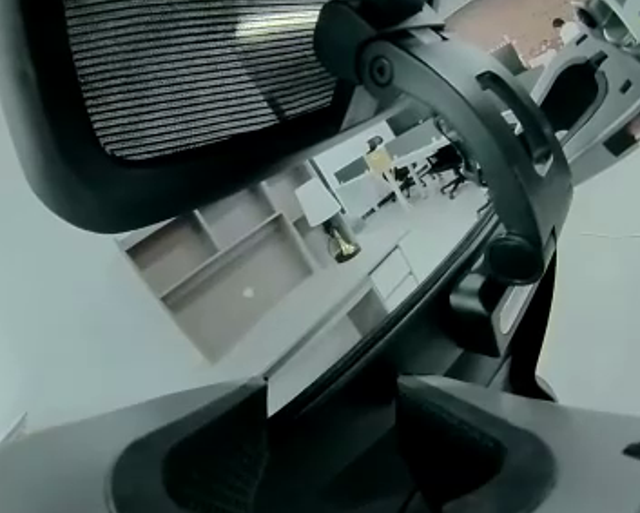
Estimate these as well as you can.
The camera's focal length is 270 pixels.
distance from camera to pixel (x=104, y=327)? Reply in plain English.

886 mm.

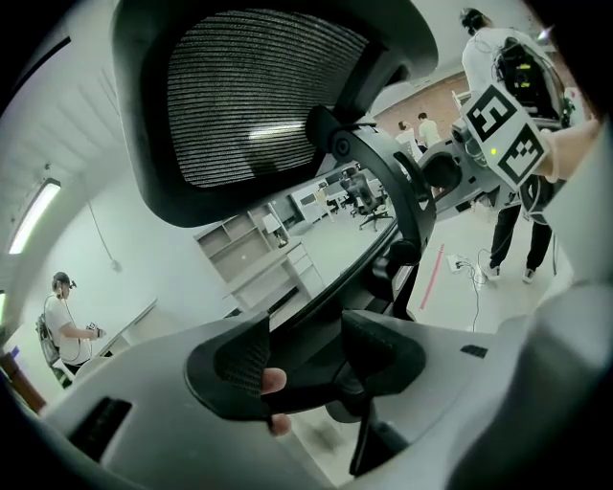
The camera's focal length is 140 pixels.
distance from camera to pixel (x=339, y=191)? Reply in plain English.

3261 mm.

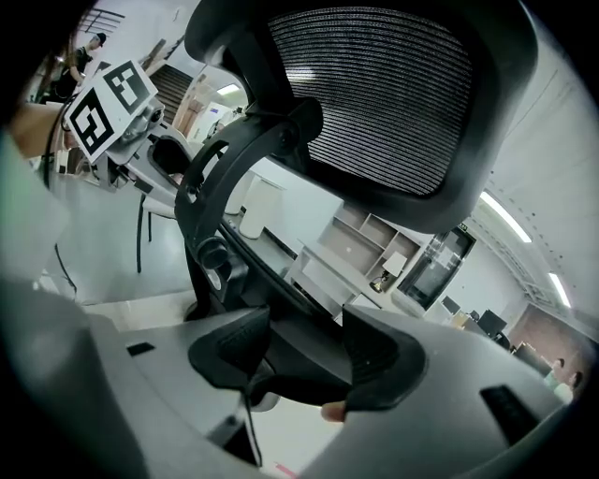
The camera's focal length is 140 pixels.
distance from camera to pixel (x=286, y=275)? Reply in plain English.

1446 mm.

